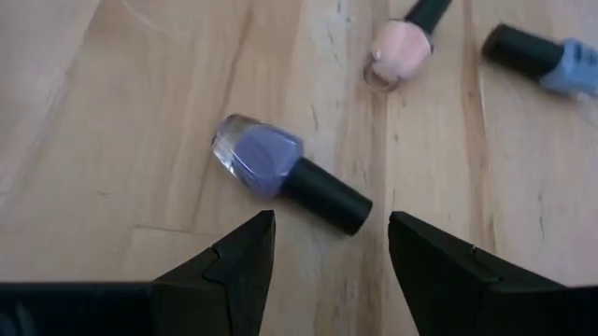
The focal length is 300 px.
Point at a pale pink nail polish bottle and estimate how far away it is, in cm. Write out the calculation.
Location: (402, 46)
Edges: (378, 32), (431, 51)
Size in the image = √((431 - 378)² + (51 - 32)²) = 56 px
True size ≈ 2.6 cm
Depth = focal length · true size / size in the image = 300 · 2.6 / 56 = 13.9 cm
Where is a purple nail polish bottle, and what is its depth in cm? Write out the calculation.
Location: (258, 150)
Edges: (214, 139), (371, 205)
Size in the image = √((371 - 214)² + (205 - 139)²) = 170 px
True size ≈ 6.6 cm
Depth = focal length · true size / size in the image = 300 · 6.6 / 170 = 11.6 cm
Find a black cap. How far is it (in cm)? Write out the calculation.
Location: (312, 187)
Edges: (289, 172), (364, 220)
Size in the image = √((364 - 289)² + (220 - 172)²) = 89 px
True size ≈ 3.3 cm
Depth = focal length · true size / size in the image = 300 · 3.3 / 89 = 11.1 cm
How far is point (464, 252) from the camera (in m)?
0.072
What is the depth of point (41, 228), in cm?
10.7
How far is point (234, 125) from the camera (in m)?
0.120
